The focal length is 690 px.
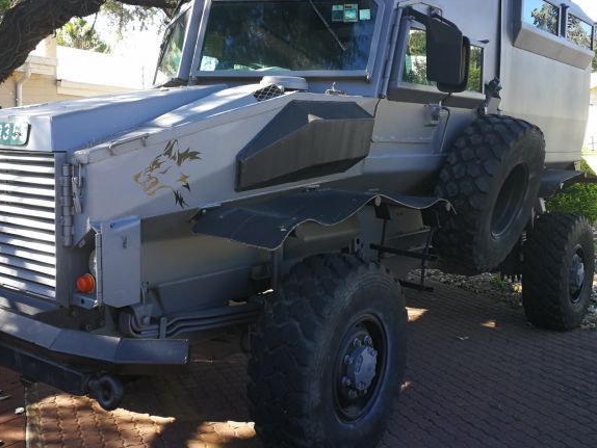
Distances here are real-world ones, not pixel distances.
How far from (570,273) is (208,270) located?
3.77 m

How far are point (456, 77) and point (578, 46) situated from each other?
11.8ft

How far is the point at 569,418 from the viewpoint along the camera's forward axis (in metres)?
4.50

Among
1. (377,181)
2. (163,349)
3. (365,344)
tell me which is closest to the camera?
(163,349)

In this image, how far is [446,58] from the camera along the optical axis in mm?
4073

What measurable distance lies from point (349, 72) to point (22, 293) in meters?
2.30

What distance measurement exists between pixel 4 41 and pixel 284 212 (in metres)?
3.97

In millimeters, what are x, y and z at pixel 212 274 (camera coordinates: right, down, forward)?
(-458, 271, 3647)

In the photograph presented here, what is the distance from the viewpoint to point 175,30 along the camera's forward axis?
518 cm

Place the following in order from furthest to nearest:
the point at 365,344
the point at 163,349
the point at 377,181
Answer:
the point at 377,181
the point at 365,344
the point at 163,349

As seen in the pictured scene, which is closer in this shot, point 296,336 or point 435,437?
point 296,336

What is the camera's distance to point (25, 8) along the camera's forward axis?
6135 millimetres

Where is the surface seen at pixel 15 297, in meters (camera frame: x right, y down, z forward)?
(-1.44, 0.37, 3.43)

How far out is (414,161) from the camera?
467cm

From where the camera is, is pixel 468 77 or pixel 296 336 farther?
pixel 468 77

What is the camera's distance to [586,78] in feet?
24.5

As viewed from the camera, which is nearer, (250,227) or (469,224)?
(250,227)

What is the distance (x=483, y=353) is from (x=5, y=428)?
3.66 meters

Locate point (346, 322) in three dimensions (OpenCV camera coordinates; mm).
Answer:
(242, 496, 3469)

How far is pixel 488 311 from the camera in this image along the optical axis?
707 centimetres

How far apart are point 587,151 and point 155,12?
110 ft

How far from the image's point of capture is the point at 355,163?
160 inches

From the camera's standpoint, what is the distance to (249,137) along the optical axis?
3439mm
